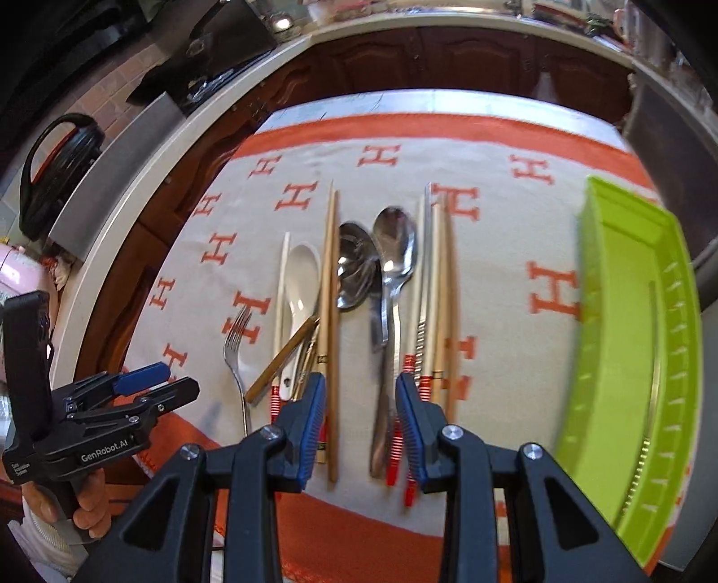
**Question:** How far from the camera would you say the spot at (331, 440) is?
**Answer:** 17.1 centimetres

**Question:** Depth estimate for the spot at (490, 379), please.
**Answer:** 16.4 centimetres

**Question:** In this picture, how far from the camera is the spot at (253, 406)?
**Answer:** 20.0 centimetres

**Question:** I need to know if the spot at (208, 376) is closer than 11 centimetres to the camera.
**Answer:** No

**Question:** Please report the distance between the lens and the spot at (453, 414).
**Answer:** 16.0 centimetres

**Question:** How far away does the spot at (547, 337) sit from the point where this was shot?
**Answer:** 16.2 centimetres

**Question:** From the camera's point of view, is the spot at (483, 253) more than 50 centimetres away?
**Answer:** No

